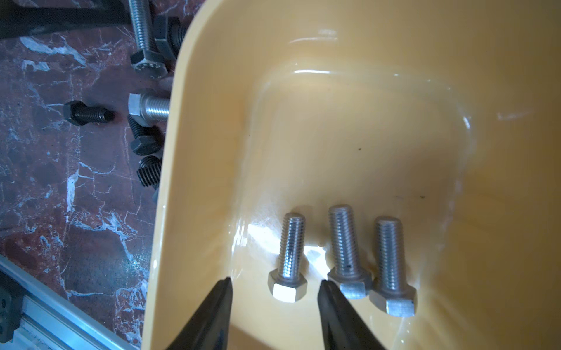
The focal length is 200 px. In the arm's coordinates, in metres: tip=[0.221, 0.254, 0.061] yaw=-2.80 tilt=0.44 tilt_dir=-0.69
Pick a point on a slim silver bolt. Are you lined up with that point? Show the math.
Slim silver bolt: pixel (287, 282)
Spot straight below the gripper: (287, 253)
Gap right in the image ≈ 0.000 m
Gap up in the image ≈ -0.017 m
Image right, in the arm's axes = (cos(yaw), sin(yaw)) = (cos(-2.80), sin(-2.80)) = (-0.942, -0.335)
Image up, in the arm's axes = (-sin(yaw), cos(yaw)) = (0.335, -0.942)
Move = gap right * image right + gap up * image up = 0.000 * (-0.942, -0.335) + (-0.017) * (0.335, -0.942) = (-0.006, 0.016) m
New position = tip + move = (0.221, 0.254) + (-0.006, 0.016) = (0.215, 0.270) m
Length of the move = sqrt((-0.006)^2 + 0.016^2) = 0.017 m
Lined up (within 0.02 m)? 0.017 < 0.02, so yes
